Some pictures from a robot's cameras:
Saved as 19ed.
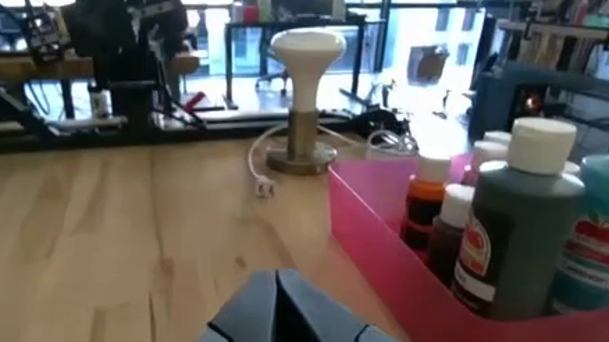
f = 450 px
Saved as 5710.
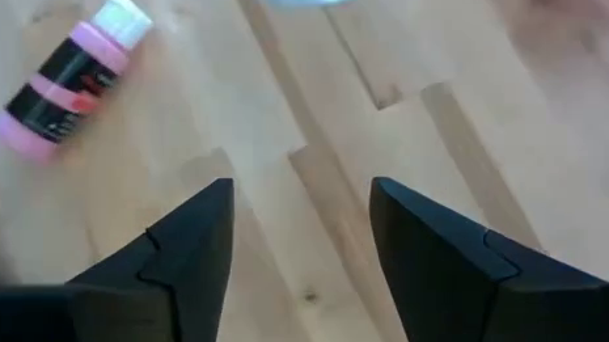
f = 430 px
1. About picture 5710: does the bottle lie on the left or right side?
left
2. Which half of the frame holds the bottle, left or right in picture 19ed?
right
